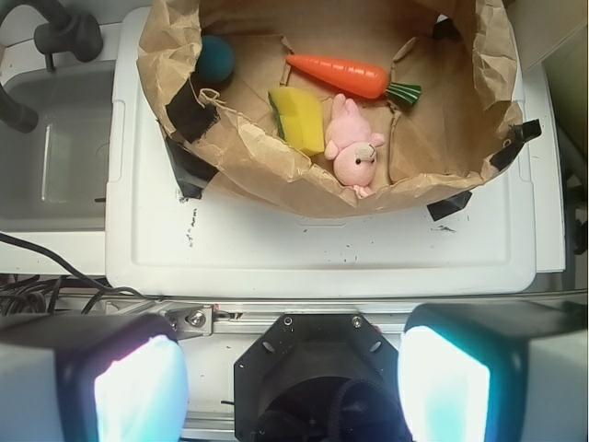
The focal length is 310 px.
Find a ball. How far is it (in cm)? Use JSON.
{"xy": [215, 57], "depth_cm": 25.9}
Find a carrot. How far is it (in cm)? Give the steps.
Location: (346, 75)
Edge pixels: (288, 56), (418, 96)
Apparent size = sqrt((418 - 288)^2 + (96 - 56)^2) = 136 px
Actual size ≈ 12.4 cm
Distance = focal length * actual size / apparent size = 310 * 12.4 / 136 = 28.3 cm
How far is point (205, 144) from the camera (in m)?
0.175
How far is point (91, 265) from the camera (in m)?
0.284
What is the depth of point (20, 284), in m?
0.285
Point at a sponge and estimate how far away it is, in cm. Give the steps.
Location: (299, 120)
Edge pixels: (290, 86), (313, 155)
Apparent size = sqrt((313 - 290)^2 + (155 - 86)^2) = 73 px
Actual size ≈ 5.9 cm
Distance = focal length * actual size / apparent size = 310 * 5.9 / 73 = 25.1 cm
